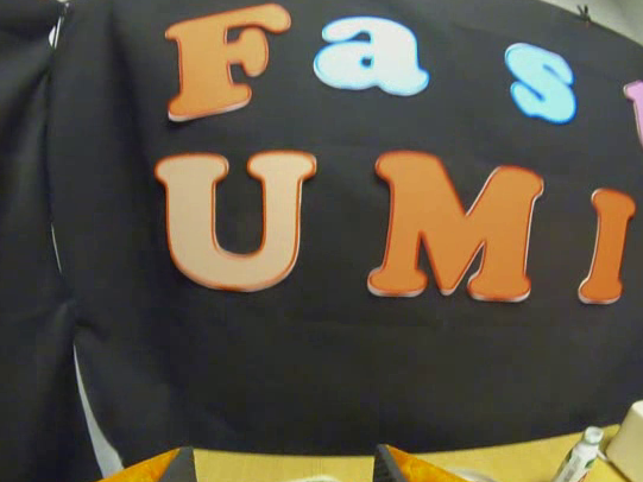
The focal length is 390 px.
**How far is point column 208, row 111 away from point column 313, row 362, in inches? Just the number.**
25.2

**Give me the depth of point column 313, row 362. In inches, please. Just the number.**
30.0

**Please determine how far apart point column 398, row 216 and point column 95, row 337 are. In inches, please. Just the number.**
30.7

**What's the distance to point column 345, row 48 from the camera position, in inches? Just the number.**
27.8

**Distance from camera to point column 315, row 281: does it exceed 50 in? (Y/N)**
N

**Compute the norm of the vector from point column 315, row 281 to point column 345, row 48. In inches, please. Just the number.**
22.1

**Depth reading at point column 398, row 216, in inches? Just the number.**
28.2

